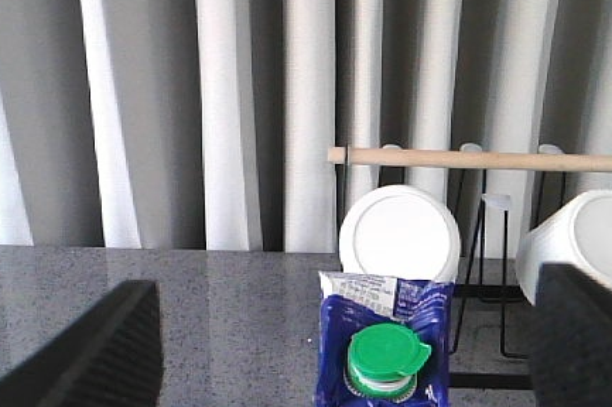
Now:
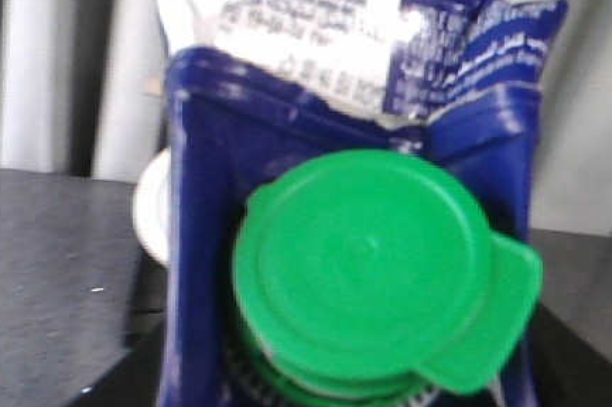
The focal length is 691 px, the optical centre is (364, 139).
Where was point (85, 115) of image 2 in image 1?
[277, 196]
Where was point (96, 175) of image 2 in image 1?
[288, 250]
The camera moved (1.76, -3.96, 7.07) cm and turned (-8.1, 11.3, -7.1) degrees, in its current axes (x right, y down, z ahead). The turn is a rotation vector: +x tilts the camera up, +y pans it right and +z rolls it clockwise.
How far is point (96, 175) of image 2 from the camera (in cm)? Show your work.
Same point in image 1: (288, 250)
Lens distortion: small
Corrected for the turn = (288, 250) rotated by (8.1, -11.3, 7.1) degrees = (139, 135)
Parallax in x = 139 − 96 = 43 px
Pixels from centre = 139 − 364 = -225 px
Depth = (focal length × move right − pixels from centre × move ahead) / parallax = (691 × 1.76 − (-225) × 7.07) / 43 = (1216.16 − (-1590.75)) / 43 = 2806.91 / 43 = 65.3 cm
